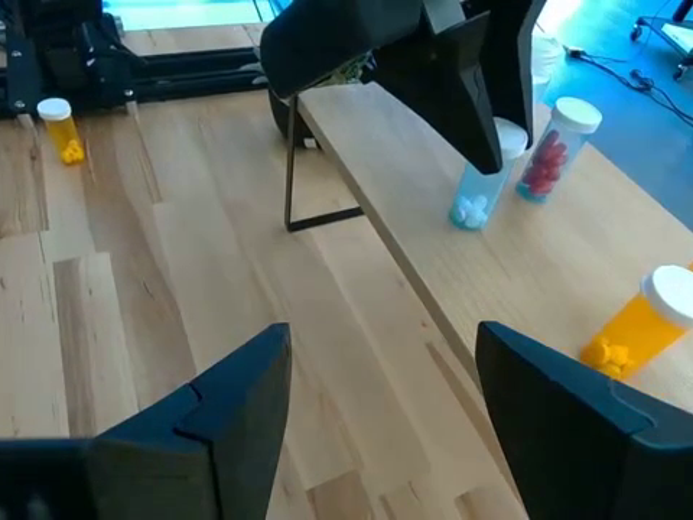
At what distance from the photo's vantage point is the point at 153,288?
39.0 centimetres

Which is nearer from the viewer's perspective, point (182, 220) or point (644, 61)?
point (182, 220)

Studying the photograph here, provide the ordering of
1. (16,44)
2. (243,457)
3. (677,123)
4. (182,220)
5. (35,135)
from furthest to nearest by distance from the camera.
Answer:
(677,123) → (16,44) → (35,135) → (182,220) → (243,457)

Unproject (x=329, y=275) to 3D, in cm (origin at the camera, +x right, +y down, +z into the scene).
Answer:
(-1.5, 1.4, 42.5)

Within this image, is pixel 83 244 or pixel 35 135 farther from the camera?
pixel 35 135

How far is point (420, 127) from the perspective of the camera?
336 mm

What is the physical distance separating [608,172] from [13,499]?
376 millimetres

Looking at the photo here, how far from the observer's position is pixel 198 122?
0.54 meters

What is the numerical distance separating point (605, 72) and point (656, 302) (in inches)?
122.47

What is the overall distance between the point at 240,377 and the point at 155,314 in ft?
1.07

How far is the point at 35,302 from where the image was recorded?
0.36m

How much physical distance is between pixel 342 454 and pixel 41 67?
1.660 feet

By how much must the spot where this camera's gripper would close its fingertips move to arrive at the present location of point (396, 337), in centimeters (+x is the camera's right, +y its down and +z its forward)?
(3.1, 4.6, 28.3)

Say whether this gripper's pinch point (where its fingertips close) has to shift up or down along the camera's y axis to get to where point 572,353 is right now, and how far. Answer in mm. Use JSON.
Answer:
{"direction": "down", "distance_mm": 27}

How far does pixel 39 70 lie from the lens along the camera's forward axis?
19.77 inches

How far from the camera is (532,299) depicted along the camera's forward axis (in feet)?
0.81

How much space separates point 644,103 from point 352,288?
2820 millimetres

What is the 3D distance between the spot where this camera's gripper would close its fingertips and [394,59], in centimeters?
15.0

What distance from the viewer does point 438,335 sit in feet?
1.31

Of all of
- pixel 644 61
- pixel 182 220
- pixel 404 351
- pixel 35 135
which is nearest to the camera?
pixel 404 351

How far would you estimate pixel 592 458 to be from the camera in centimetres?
6.5

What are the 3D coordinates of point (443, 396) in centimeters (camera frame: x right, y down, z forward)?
(7.6, 10.6, 36.4)

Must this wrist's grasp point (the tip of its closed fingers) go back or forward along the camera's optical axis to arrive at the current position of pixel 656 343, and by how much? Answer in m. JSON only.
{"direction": "forward", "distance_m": 0.081}

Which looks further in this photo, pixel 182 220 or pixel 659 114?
pixel 659 114

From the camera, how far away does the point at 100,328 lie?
1.177ft

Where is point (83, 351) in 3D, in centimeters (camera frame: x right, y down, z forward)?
(-19.6, 6.8, 34.5)

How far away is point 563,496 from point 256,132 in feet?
1.73
